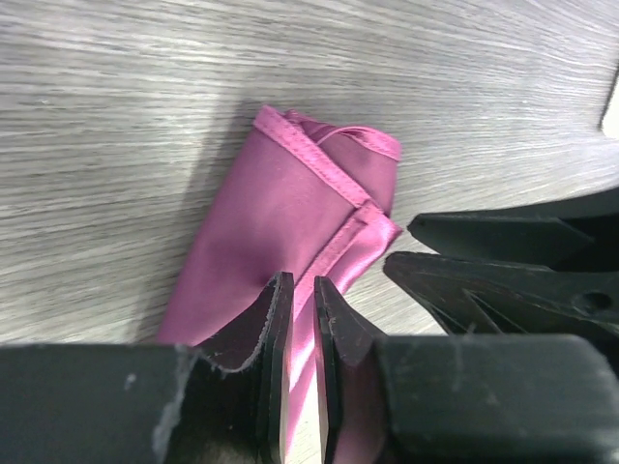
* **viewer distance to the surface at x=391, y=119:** 7.5 inches
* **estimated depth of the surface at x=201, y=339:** 5.6 inches
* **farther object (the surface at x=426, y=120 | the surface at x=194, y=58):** the surface at x=426, y=120
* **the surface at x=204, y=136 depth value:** 5.3 inches
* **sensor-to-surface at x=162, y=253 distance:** 5.5 inches
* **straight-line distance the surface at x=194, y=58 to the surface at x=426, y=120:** 5.2 inches
